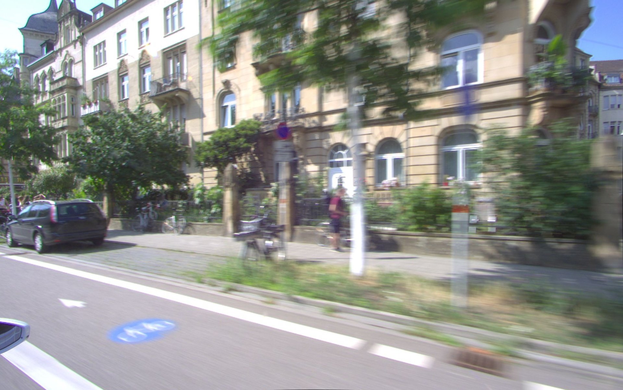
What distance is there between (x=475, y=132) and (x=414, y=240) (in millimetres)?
6895

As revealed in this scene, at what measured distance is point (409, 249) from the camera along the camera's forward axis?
809cm

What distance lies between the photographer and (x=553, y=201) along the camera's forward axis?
21.0 ft

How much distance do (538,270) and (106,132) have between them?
17.0m

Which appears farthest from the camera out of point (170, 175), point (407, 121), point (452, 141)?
point (170, 175)

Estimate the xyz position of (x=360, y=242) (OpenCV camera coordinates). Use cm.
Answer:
(78, 65, 514)

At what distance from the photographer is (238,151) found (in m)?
15.8

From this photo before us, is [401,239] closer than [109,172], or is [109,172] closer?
[401,239]

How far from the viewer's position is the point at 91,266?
297 inches

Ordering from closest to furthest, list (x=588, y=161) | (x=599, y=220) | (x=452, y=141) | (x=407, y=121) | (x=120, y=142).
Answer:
(x=407, y=121) < (x=599, y=220) < (x=588, y=161) < (x=452, y=141) < (x=120, y=142)

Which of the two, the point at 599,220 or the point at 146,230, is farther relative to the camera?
the point at 146,230

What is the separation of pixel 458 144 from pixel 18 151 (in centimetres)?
1856

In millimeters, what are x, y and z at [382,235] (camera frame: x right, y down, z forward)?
(1891, 878, 8505)

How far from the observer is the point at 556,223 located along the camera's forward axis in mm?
6340

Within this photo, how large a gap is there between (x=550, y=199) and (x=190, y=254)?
8598mm

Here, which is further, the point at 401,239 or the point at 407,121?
the point at 401,239

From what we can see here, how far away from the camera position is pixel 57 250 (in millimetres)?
9836

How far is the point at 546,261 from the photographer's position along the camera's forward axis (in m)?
6.58

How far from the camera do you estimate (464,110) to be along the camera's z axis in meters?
4.00

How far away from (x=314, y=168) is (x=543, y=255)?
11.0m

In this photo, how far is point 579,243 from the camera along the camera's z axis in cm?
633

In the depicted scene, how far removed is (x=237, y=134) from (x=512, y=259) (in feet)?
43.3

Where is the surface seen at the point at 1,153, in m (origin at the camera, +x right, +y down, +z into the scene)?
(-13.05, -1.92, 13.40)
